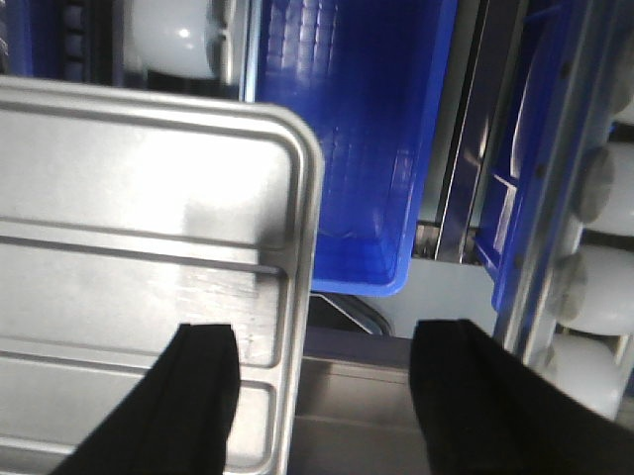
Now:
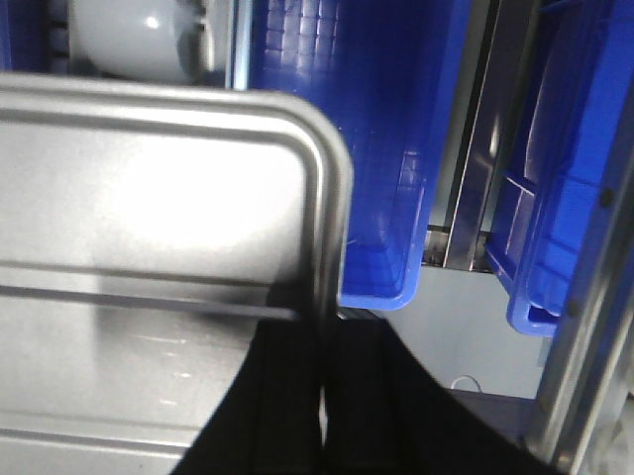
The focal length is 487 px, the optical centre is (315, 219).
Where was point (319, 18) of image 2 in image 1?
[317, 26]
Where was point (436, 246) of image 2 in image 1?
[428, 240]
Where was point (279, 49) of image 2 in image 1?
[280, 55]
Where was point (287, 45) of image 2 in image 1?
[288, 51]
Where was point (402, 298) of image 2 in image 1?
[394, 285]
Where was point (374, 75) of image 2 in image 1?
[369, 79]
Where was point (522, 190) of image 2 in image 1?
[508, 187]
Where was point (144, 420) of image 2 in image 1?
hidden
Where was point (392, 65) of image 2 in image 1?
[386, 70]
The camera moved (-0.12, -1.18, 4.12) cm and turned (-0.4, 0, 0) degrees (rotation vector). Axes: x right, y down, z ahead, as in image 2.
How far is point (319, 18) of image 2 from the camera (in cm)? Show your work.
Match in image 1: (317, 26)
Lens distortion: small
Corrected for the turn = (317, 26) rotated by (0.4, 0, 0) degrees = (317, 22)
Parallax in y = 22 - 18 = 4 px, too small to triangulate
Depth by eye ≈ 59.8 cm
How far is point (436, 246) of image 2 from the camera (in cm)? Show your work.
Match in image 1: (428, 240)
Lens distortion: small
Corrected for the turn = (428, 240) rotated by (0.4, 0, 0) degrees = (428, 237)
Parallax in y = 237 - 246 = -9 px, too small to triangulate
Depth by eye ≈ 65.9 cm
